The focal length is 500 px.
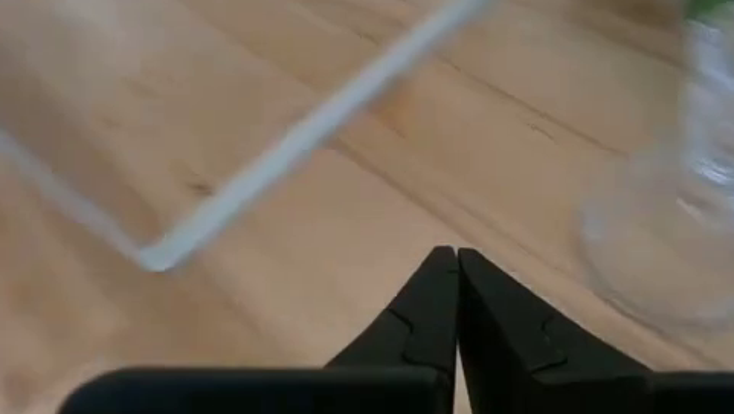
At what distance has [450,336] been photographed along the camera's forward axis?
0.218 feet

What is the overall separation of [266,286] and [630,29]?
213 mm

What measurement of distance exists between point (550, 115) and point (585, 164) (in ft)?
0.101

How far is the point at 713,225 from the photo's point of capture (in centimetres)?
17.5

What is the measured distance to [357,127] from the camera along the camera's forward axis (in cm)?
23.8

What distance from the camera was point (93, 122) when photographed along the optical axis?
27.8cm

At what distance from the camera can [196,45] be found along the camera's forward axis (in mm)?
299

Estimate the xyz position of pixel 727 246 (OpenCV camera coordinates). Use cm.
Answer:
(13.1, 1.5, 16.9)

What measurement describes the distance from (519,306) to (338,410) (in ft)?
0.150

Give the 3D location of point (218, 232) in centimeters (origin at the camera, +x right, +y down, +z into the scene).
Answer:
(-6.3, 1.1, 22.2)

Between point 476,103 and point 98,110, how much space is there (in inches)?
8.11

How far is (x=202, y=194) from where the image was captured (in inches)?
9.25

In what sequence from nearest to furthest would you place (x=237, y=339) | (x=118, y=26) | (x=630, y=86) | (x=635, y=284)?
1. (x=635, y=284)
2. (x=237, y=339)
3. (x=630, y=86)
4. (x=118, y=26)

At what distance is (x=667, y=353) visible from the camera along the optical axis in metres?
0.156

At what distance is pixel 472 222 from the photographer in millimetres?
198

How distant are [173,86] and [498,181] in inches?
7.42

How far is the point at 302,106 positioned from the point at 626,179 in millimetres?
155

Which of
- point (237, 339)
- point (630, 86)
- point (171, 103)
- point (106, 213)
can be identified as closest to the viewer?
point (237, 339)

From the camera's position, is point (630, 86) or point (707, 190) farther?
point (630, 86)

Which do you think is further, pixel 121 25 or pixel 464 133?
pixel 121 25

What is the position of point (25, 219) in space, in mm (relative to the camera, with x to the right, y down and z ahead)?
(-161, 5, 249)

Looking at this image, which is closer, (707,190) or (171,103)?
(707,190)

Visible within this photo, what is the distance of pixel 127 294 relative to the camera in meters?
0.215
